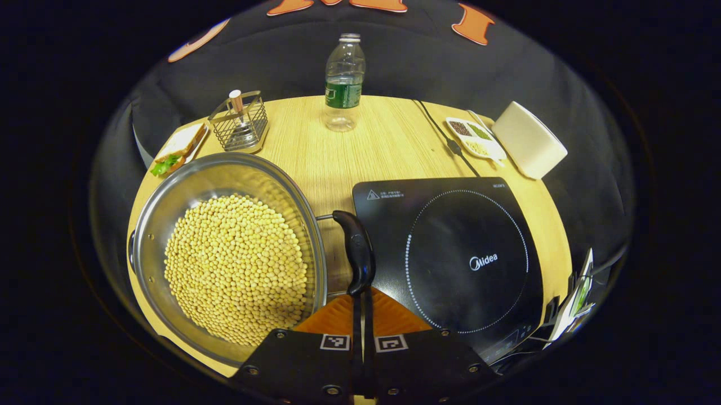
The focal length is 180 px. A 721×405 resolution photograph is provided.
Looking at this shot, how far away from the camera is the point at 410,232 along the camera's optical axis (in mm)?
163

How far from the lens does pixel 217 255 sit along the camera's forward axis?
155mm

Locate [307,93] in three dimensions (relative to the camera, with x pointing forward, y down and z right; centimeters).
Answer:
(40.2, -35.8, -14.9)

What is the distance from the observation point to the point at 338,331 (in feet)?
0.238

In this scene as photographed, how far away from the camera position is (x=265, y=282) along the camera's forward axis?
15.5 cm

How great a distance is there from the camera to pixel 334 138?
0.292 meters

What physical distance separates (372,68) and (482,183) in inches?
16.65

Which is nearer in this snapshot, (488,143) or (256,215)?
(256,215)

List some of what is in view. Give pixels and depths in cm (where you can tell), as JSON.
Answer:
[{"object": "divided seasoning dish", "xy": [476, 138], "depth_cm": 32.8}, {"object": "sandwich plate", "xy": [174, 151]}, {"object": "black induction cooktop", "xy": [467, 258], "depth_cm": 15.3}, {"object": "black cable", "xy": [454, 147]}, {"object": "water bottle", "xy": [342, 84]}, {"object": "white toaster", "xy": [530, 140]}]

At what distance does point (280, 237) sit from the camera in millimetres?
184

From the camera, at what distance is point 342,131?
0.994 feet

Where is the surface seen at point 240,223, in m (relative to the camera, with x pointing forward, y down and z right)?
(0.183, 0.025, -0.144)

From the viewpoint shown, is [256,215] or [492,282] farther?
[256,215]

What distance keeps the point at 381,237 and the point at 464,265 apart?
0.093 metres

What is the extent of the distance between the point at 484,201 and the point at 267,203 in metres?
0.270

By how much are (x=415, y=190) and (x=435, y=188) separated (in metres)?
0.027

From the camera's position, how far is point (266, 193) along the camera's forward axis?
0.612 feet
